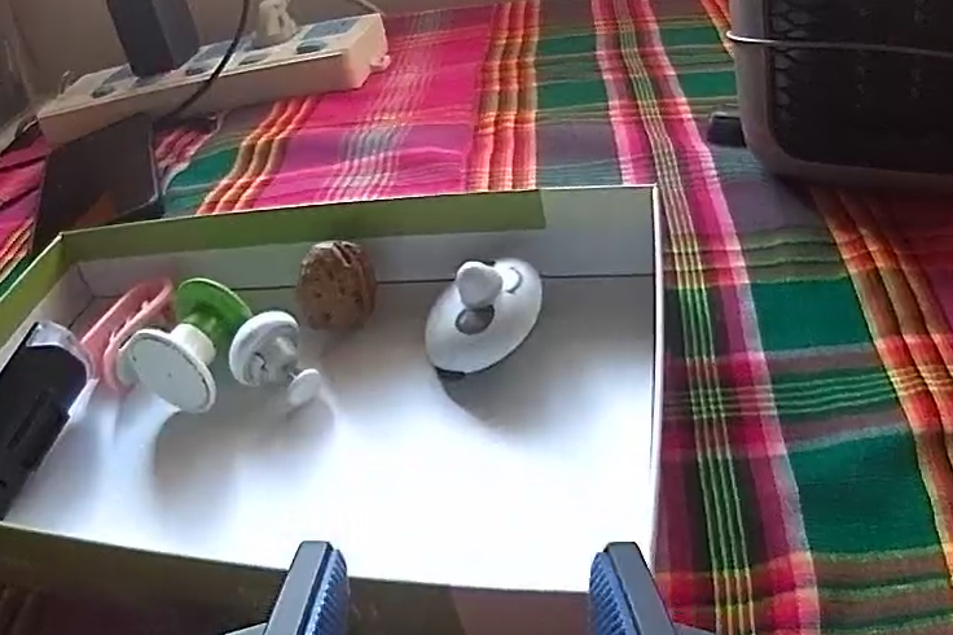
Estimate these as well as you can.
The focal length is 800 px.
Q: To grasp the white oval gadget near column 491, row 305, what opening width is needed, in cm? Round it. Tell me briefly.
A: 4 cm, roughly.
Q: So how far away from us is the white rounded gadget near column 175, row 363 in this picture, in cm? Round it. Tell me briefly.
A: Approximately 24 cm.
Q: What distance is the pink clip near column 145, row 305 from the camera at, in cm? Round it. Tell me briefly.
A: I'd estimate 28 cm.
